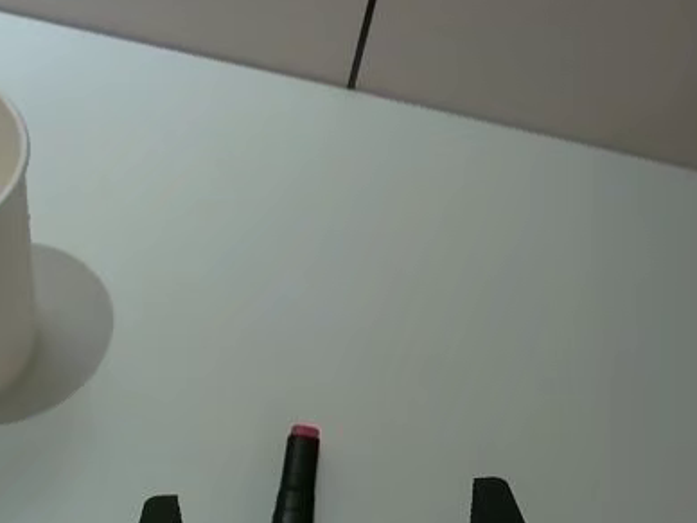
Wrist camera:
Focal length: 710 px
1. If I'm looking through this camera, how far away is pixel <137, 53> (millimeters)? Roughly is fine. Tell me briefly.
Estimated at 433 millimeters.
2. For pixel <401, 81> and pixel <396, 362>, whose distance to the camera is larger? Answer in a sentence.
I'd go with pixel <401, 81>.
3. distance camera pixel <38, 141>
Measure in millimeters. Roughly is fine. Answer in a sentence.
It's roughly 377 millimeters from the lens.
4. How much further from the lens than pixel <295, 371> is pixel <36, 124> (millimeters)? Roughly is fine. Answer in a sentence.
That's about 58 millimeters.
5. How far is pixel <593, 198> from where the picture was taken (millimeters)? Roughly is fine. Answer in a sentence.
The depth is 434 millimeters.
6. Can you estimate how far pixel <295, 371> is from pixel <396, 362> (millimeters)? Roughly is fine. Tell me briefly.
Just about 49 millimeters.
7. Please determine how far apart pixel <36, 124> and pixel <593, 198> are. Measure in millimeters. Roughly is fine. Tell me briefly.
About 324 millimeters, straight-line.
